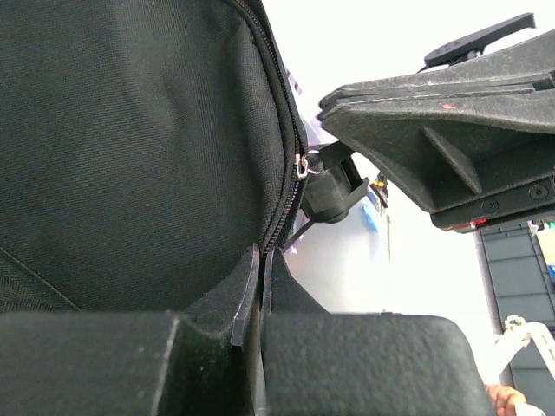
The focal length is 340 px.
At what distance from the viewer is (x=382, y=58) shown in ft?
1.957

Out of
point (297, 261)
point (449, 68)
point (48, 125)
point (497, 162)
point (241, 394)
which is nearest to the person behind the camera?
point (241, 394)

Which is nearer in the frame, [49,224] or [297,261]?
[49,224]

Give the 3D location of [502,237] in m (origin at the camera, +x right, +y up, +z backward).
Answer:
(1.585, -0.183, -2.400)

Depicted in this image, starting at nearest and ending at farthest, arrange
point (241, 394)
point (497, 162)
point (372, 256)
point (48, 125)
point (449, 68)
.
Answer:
point (241, 394) → point (449, 68) → point (497, 162) → point (48, 125) → point (372, 256)

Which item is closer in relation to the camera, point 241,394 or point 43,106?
point 241,394

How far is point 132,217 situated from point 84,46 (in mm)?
91

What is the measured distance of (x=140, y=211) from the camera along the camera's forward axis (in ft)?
0.582

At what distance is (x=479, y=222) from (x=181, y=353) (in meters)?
0.159

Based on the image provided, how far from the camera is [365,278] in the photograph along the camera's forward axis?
75.2 centimetres

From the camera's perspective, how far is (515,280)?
87.41 inches

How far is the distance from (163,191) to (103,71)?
0.069 meters

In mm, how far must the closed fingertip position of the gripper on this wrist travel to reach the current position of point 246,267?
34

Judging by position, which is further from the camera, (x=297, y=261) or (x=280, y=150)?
(x=297, y=261)

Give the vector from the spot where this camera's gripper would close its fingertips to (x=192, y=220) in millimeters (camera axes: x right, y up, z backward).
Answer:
(-40, 14, -34)

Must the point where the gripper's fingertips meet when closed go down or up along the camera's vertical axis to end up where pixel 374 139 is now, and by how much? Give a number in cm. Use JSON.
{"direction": "up", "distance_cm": 4.7}

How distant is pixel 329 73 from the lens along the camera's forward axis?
0.634m

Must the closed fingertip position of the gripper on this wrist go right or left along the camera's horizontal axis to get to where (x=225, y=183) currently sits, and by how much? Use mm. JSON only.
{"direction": "left", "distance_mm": 23}

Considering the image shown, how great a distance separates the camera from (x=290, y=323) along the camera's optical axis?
0.033 m

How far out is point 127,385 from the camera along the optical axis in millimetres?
29

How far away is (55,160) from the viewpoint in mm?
164

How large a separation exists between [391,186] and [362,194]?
2.595 feet

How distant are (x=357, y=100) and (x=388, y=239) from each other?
2.968 feet

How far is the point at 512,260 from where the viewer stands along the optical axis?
2290 mm

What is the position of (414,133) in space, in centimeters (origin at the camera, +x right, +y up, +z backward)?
(5.0, 3.0, -12.7)

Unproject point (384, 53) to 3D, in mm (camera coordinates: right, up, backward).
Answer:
(182, 278, -589)
